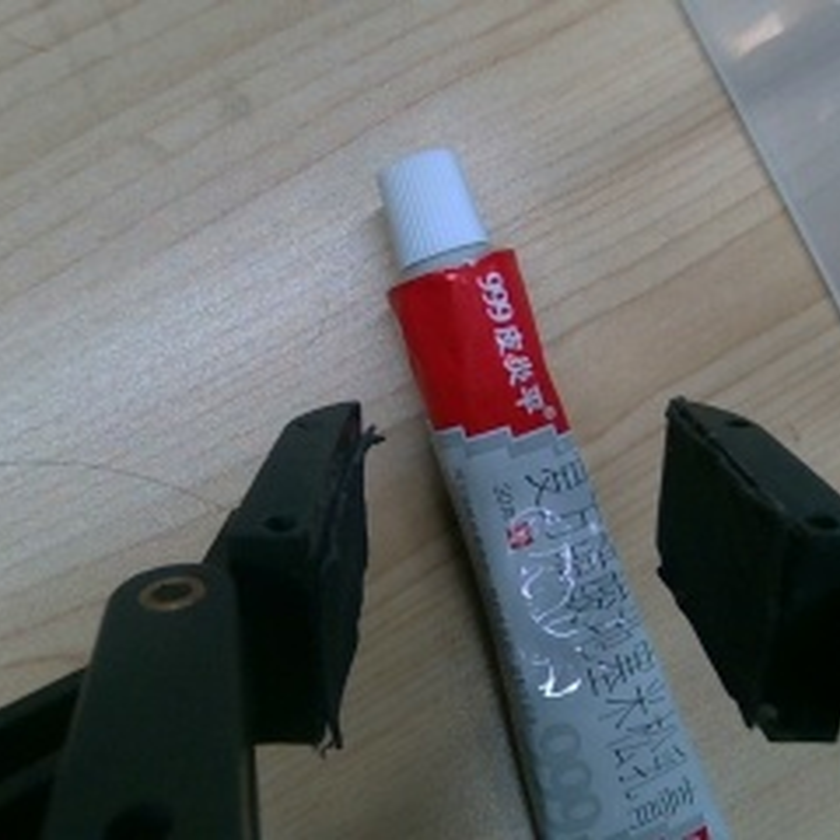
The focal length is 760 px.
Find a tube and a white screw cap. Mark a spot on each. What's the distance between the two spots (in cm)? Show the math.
Tube: pixel (610, 768), depth ≈ 12.3 cm
White screw cap: pixel (435, 225), depth ≈ 11.9 cm
Offset in the image plane ≈ 9.2 cm
Depth offset = 12.3 - 11.9 = 0.4 cm
Total distance = √(offset in the image plane² + depth offset²) = √(9.2² + 0.4²) = 9.2 cm
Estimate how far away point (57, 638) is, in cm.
12.6
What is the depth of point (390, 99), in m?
0.134
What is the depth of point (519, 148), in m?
0.137
